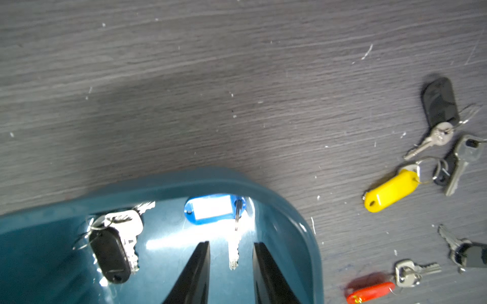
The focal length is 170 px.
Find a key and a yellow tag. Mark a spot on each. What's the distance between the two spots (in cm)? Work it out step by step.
Key: at (438, 137), depth ≈ 13.9 cm
Yellow tag: at (398, 187), depth ≈ 13.9 cm
Difference in the image plane ≈ 5.0 cm
Depth difference = 13.9 - 13.9 = 0.0 cm
Total distance = √(difference in the image plane² + depth difference²) = √(5.0² + 0.0²) = 5.0 cm
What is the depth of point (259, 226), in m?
0.140
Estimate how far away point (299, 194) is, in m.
0.142
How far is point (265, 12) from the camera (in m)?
0.115
